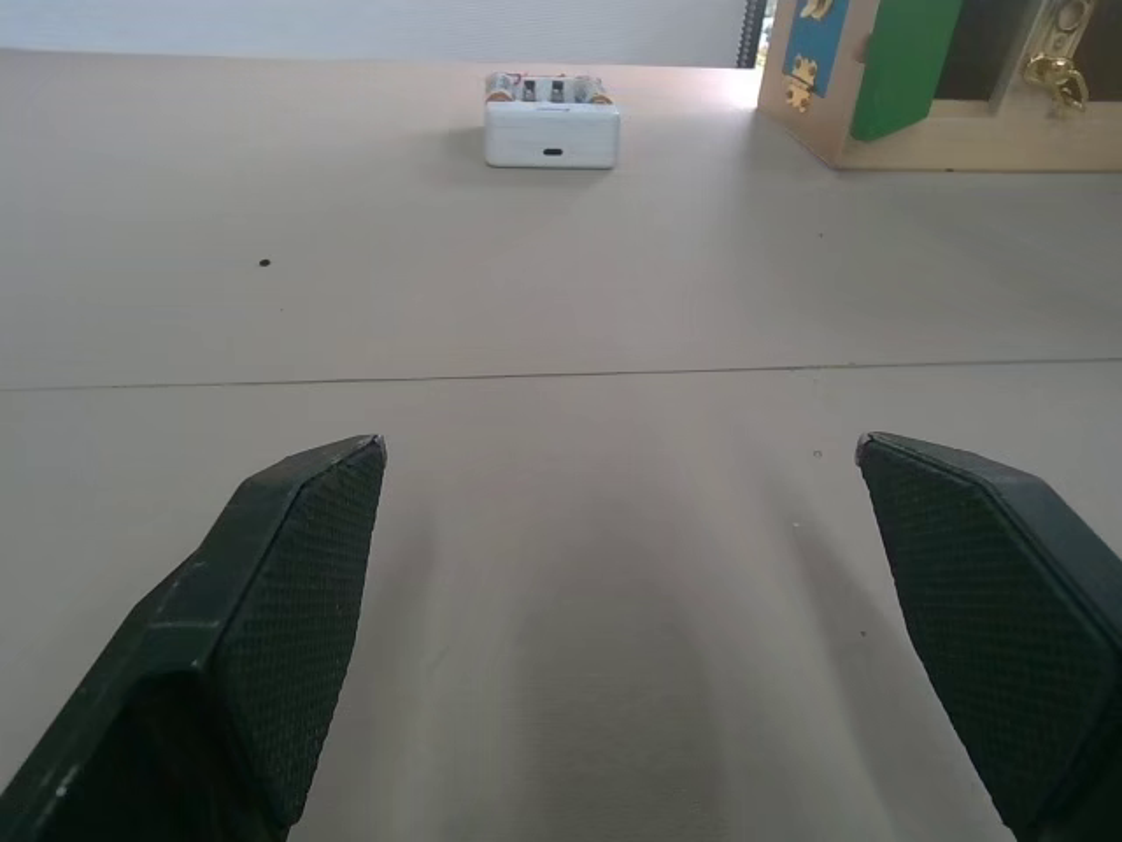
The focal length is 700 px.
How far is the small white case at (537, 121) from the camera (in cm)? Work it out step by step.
True size ≈ 6.0 cm
Endpoints: (484, 121), (619, 121)
Size in pixels = 619 - 484 = 135 px
Distance = focal length * true size / size in pixels = 700 * 6.0 / 135 = 31.1 cm
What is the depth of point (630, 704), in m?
0.109
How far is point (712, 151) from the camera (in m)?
0.357
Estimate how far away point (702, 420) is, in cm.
16.9
